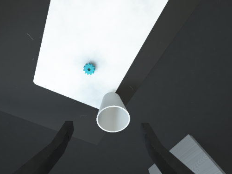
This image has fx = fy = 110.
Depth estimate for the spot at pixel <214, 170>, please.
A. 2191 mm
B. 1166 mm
B.
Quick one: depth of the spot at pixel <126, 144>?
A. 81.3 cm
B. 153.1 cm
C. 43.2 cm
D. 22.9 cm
B.
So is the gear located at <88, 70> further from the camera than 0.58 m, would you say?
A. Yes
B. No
B.
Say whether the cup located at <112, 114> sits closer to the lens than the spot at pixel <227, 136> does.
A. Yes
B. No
A.
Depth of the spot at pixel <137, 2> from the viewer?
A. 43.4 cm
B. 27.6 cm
B.
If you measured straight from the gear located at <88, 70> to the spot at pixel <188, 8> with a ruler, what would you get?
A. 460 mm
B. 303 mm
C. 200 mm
B.
